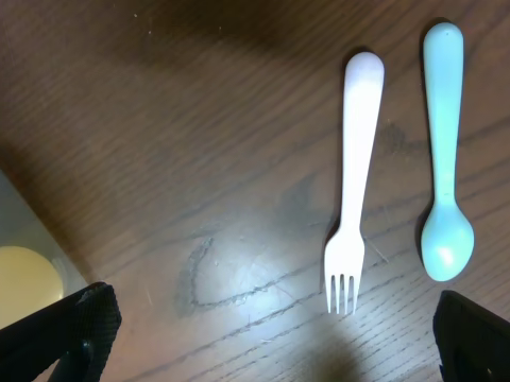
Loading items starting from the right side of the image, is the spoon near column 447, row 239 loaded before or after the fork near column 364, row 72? before
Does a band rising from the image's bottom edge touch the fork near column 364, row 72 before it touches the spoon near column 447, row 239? no
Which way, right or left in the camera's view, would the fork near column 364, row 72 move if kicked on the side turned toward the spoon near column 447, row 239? left
